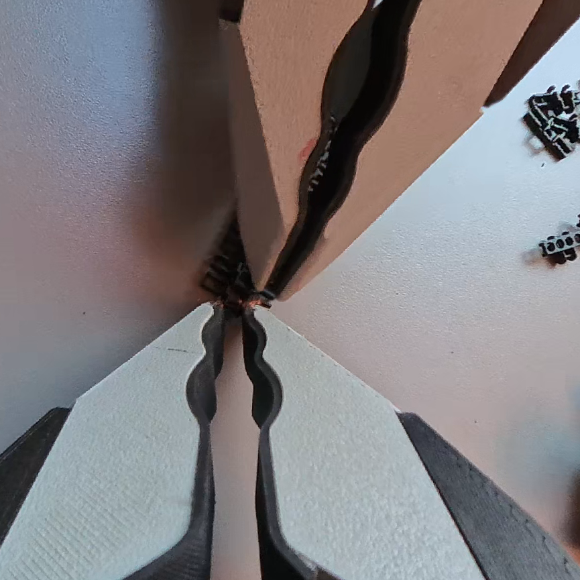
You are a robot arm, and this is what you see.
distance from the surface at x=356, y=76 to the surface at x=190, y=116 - 48 mm
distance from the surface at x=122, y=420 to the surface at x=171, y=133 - 100 mm
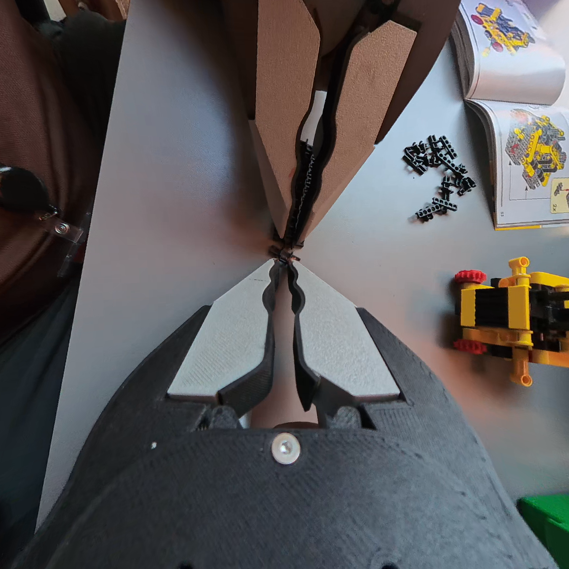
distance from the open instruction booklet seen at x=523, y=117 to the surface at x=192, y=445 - 312 mm
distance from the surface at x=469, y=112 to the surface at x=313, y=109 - 144 mm
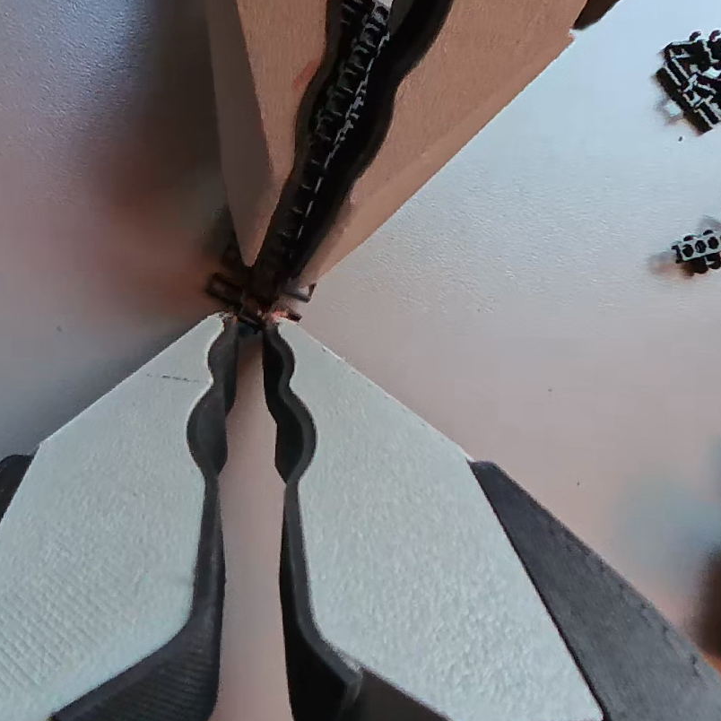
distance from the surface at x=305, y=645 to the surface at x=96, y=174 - 113 mm
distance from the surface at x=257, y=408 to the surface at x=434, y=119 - 67 mm
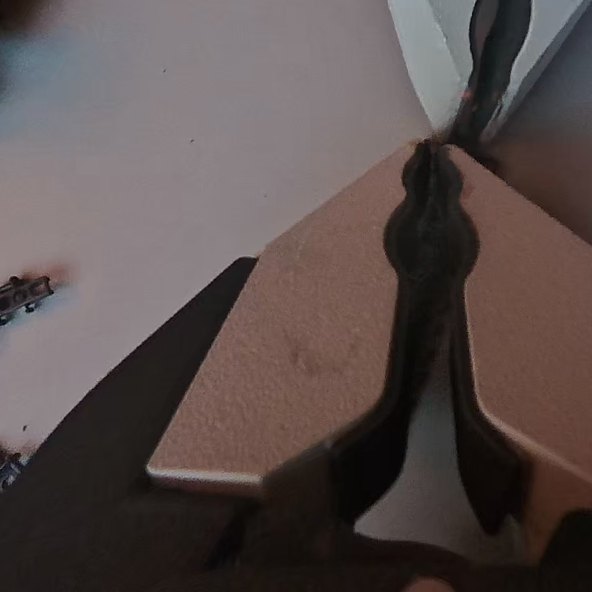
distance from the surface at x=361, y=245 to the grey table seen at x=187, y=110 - 92 mm
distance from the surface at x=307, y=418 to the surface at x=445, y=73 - 91 mm
